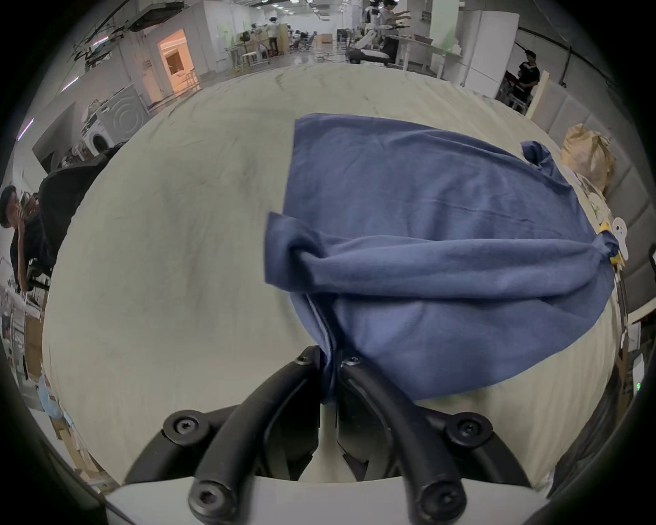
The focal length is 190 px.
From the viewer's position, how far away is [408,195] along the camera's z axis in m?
0.145

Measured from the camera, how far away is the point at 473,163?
17.0cm

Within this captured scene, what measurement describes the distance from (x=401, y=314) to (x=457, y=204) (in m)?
0.114

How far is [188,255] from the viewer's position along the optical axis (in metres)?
0.128

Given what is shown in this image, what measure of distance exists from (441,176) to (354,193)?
0.308 ft

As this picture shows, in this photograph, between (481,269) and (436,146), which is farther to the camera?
(436,146)

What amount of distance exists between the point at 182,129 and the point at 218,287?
38.1 centimetres

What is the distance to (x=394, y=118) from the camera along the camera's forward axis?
215 millimetres

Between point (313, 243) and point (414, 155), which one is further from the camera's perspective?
point (414, 155)

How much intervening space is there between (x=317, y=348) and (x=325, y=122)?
0.702 ft

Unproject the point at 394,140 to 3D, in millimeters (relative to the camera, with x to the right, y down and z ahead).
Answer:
(71, -131, 173)

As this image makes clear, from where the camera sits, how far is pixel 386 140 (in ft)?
0.565

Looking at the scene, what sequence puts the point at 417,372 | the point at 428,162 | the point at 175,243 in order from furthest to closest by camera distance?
1. the point at 428,162
2. the point at 175,243
3. the point at 417,372

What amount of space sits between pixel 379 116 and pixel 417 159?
117 millimetres

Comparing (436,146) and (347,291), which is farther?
(436,146)

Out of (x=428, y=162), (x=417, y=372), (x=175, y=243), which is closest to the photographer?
(x=417, y=372)

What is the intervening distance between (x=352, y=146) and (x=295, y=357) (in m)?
0.184

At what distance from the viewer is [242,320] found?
0.357 ft

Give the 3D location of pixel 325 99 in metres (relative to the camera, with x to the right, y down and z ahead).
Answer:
(-0.004, -0.272, 0.248)

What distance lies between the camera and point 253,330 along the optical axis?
106mm

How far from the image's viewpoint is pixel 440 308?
10.6 cm

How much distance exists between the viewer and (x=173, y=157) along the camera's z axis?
7.87 inches

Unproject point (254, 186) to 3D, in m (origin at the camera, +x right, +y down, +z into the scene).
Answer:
(-0.065, -0.068, 0.155)
